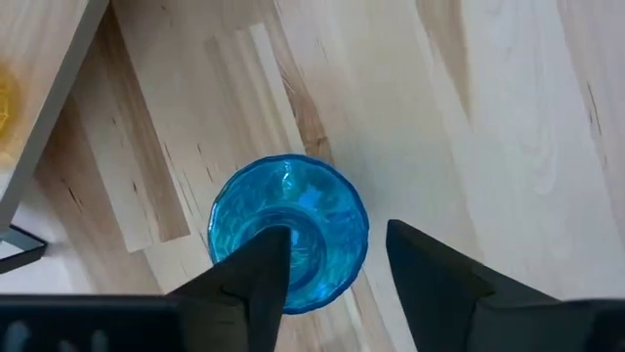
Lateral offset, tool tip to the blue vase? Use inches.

Left 0.8 inches

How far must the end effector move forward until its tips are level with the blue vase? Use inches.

Approx. 0.7 inches

